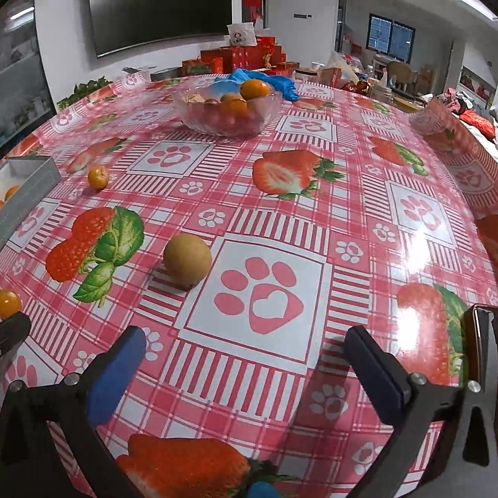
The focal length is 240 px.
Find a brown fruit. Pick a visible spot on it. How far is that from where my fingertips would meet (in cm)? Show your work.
Where the fingertips would meet: pixel (246, 327), depth ≈ 12.9 cm
Brown fruit: pixel (187, 259), depth ≈ 11.7 cm
Ahead = object depth - fingertip depth = 11.7 - 12.9 = -1.2 cm
Right of the fingertips ≈ -3.0 cm
Down from the fingertips ≈ -3.8 cm
Straight-line distance = √(ahead² + right² + down²) = √((-1.2)² + (-3.0)² + (-3.8)²) = 5.0 cm
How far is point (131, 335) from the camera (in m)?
0.09
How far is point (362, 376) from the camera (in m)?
0.09
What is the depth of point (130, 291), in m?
0.13
